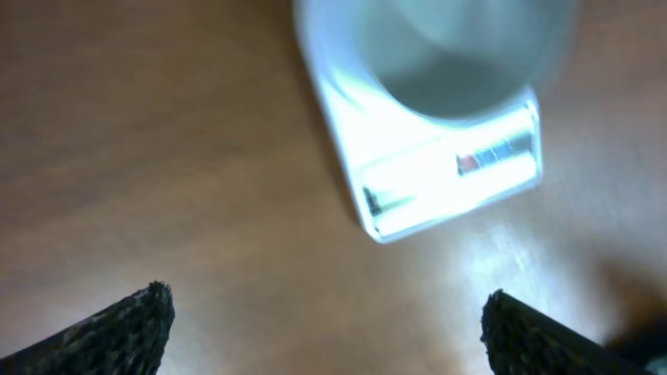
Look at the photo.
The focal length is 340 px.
Counting only the direction the gripper points, the scale at x=431, y=166 is ahead of the jaw tips by 16.5 centimeters.
The side-to-side move that centers the gripper on the scale at x=431, y=166 is 7.4 centimeters to the right.
